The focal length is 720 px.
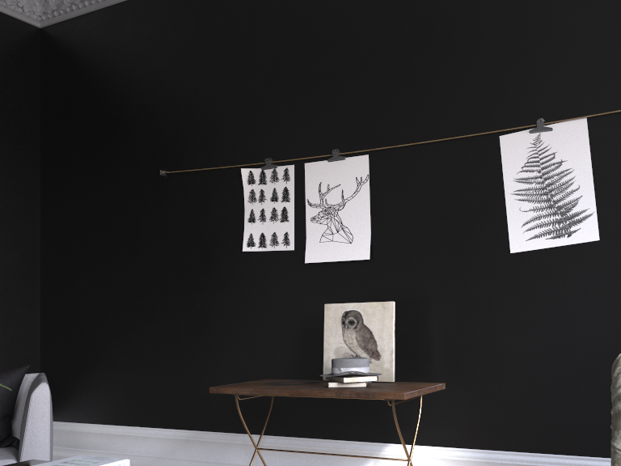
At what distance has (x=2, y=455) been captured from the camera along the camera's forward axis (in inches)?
133

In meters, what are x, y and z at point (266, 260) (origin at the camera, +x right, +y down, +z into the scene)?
(-0.29, 0.18, 4.72)

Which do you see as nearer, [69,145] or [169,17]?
[169,17]

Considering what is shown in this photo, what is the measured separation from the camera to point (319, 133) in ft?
15.1

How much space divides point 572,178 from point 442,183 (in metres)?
0.72

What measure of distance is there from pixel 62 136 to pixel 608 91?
4.09 m

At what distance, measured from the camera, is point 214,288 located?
16.1ft

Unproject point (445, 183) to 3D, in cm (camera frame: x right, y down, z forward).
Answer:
(78, -29, 415)

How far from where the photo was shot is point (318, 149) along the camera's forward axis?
15.1ft

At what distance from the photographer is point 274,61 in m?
4.84

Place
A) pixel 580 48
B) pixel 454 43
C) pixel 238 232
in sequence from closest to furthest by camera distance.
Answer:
pixel 580 48 < pixel 454 43 < pixel 238 232

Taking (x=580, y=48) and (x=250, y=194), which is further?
(x=250, y=194)

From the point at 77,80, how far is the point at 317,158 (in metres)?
2.35

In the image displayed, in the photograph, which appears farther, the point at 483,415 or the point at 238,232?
the point at 238,232

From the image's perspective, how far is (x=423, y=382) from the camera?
4.09 metres

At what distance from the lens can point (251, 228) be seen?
4796 mm

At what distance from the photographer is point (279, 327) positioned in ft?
15.2

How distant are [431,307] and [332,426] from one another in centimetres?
98

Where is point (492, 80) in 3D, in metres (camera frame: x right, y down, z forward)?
(1.02, -0.85, 4.06)

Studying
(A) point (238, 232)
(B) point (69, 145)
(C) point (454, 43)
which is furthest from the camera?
(B) point (69, 145)

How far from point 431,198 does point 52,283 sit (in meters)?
3.22

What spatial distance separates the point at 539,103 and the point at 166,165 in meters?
2.64

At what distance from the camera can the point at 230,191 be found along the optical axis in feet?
16.2
